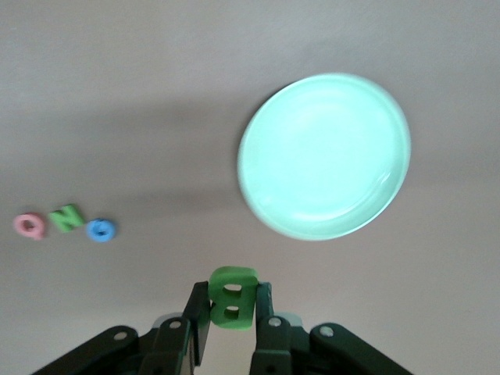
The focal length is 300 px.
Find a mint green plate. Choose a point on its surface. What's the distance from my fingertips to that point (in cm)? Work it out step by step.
Where the fingertips would meet: at (231, 298), depth ≈ 16.4 cm
Mint green plate: at (323, 156), depth ≈ 37.2 cm
Ahead = object depth - fingertip depth = 37.2 - 16.4 = 20.8 cm
Right of the fingertips ≈ 9.9 cm
Down from the fingertips ≈ -9.9 cm
Total distance = √(ahead² + right² + down²) = √(20.8² + 9.9² + (-9.9)²) = 25.1 cm
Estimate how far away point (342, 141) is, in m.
0.37
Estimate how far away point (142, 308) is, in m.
0.45
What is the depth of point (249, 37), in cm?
32.5
